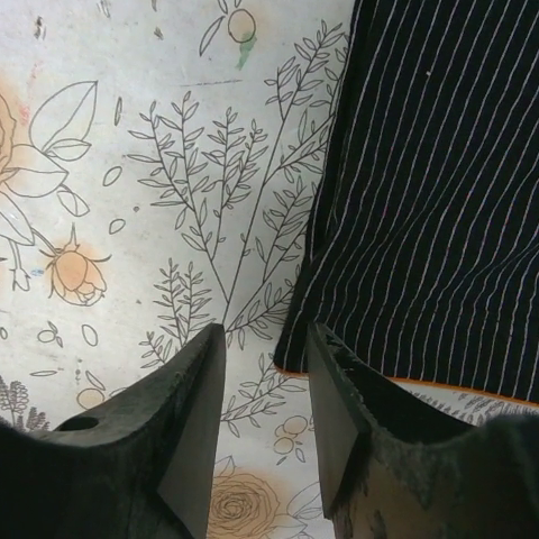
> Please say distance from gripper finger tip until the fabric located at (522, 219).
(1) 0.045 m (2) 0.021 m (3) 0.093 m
3
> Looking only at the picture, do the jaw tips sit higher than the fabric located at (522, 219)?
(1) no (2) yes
1
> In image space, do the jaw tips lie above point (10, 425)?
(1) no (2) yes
2
